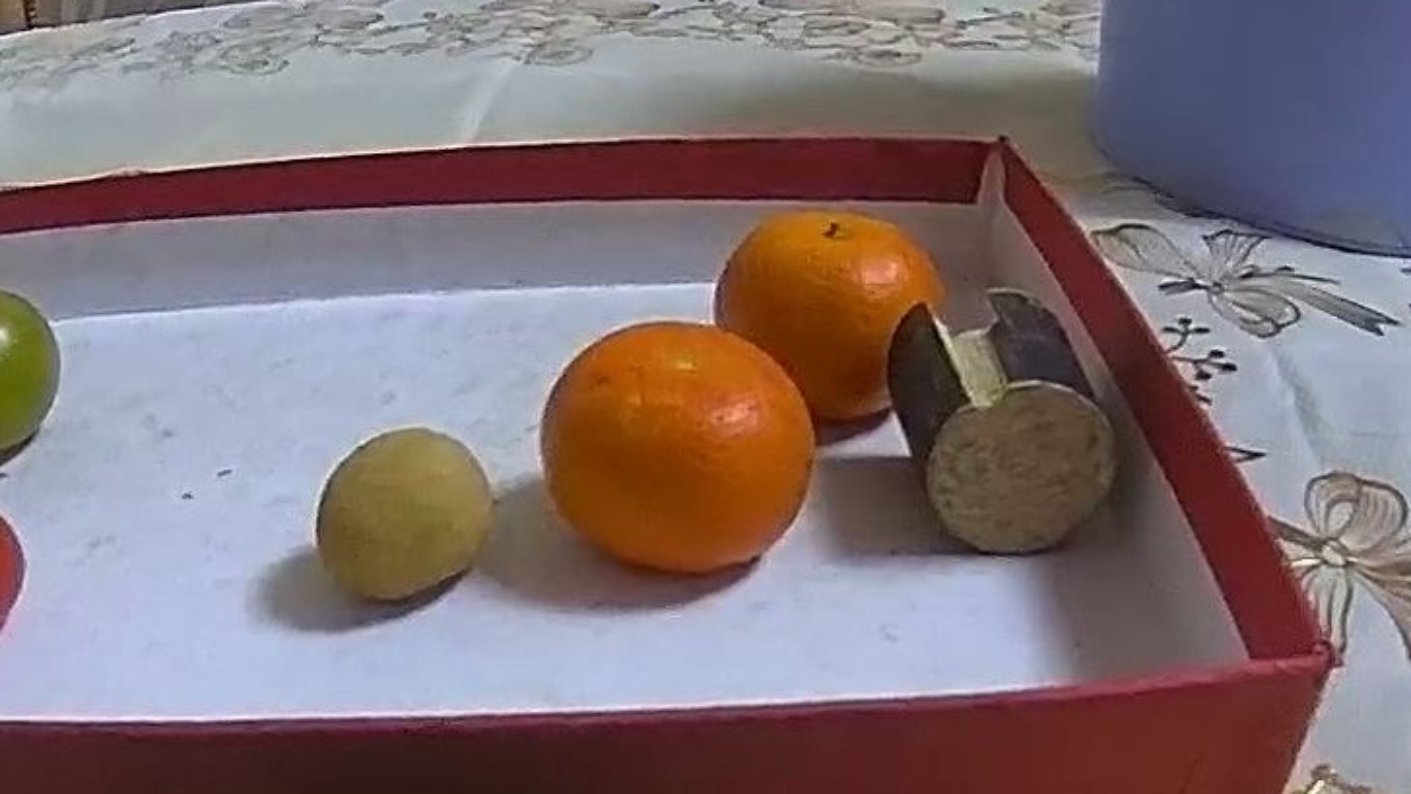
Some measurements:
**Question:** Which horizontal direction does the dark cut cylinder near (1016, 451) take toward the pale yellow fruit near (402, 521) in this image, right or left?
**Answer:** left

**Question:** At a 10 millimeters opening, is the pale yellow fruit near (402, 521) too wide for the gripper fingers? (yes/no)
**Answer:** yes

